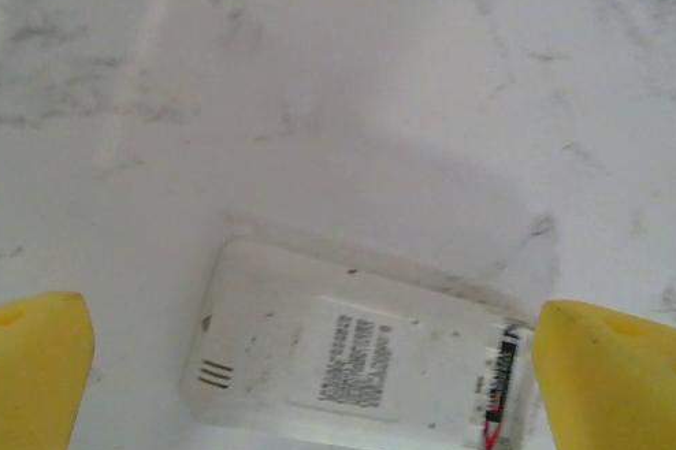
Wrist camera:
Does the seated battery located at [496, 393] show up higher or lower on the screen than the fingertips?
Lower.

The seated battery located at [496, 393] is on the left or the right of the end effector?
Right.

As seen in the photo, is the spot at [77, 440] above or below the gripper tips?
Below.

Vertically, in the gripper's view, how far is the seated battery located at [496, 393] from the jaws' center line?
Down by 92 mm.

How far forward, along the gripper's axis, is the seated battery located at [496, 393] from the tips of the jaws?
55 mm.

